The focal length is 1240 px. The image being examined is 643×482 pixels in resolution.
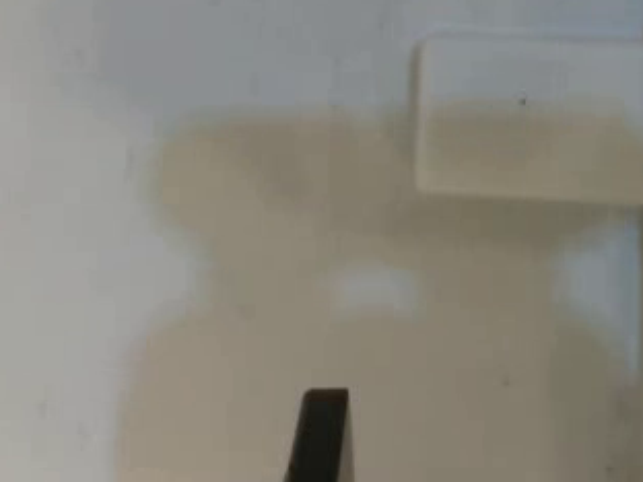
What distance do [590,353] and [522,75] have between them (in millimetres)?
59

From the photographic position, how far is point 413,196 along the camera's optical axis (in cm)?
26.0

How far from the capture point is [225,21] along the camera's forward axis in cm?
26.5

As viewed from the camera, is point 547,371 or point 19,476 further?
point 19,476

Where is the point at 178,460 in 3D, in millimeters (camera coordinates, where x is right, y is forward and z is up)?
(-32, 280, -49)

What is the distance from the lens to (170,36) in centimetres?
26.8

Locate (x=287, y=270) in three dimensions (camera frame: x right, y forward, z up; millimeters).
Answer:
(-7, 269, -6)

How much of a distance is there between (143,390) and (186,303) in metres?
0.02

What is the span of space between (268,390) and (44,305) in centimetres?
5.4

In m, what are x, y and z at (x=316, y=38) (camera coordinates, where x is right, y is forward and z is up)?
(-0.001, 0.260, 0.043)

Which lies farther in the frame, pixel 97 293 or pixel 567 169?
pixel 97 293

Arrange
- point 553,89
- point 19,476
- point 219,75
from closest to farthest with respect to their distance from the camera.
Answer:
point 553,89 < point 219,75 < point 19,476

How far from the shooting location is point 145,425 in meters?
0.28

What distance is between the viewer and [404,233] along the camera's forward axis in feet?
0.86

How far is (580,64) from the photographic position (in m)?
0.24

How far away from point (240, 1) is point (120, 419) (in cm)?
9.6

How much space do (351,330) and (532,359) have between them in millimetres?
39

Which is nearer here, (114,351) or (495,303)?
(495,303)

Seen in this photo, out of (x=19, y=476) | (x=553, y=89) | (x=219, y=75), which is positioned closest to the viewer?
(x=553, y=89)

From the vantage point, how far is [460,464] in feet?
0.87

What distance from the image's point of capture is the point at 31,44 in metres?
0.28

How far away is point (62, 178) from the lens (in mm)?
278
